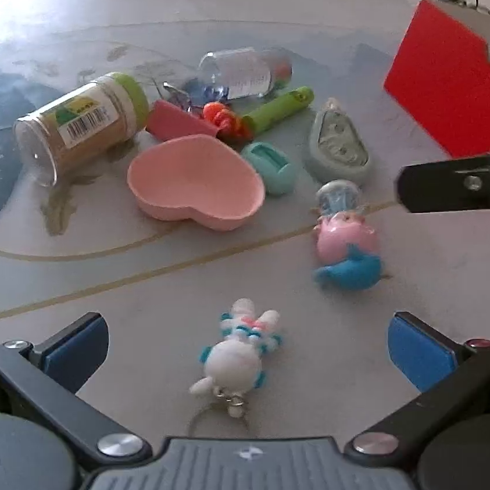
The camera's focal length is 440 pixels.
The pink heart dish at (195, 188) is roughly 7.7 centimeters across.
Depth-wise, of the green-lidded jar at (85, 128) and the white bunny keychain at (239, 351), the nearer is the white bunny keychain.
